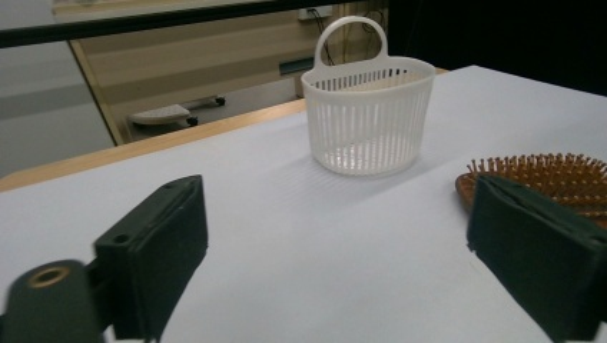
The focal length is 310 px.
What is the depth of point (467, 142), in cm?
37.4
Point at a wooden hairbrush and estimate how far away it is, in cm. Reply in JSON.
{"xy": [567, 176], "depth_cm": 24.3}
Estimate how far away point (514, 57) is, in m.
1.27
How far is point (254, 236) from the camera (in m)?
0.26
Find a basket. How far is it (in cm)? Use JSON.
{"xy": [367, 96], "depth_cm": 26.8}
